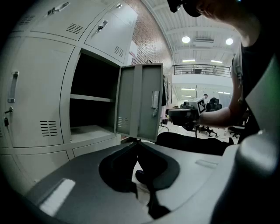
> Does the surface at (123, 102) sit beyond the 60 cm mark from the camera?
Nope
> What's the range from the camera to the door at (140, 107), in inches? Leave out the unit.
13.9
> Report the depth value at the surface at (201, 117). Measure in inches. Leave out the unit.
9.6
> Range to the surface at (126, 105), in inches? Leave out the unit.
14.8
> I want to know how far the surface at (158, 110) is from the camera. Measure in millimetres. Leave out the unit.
332
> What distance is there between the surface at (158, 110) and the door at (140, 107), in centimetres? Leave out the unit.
10.1
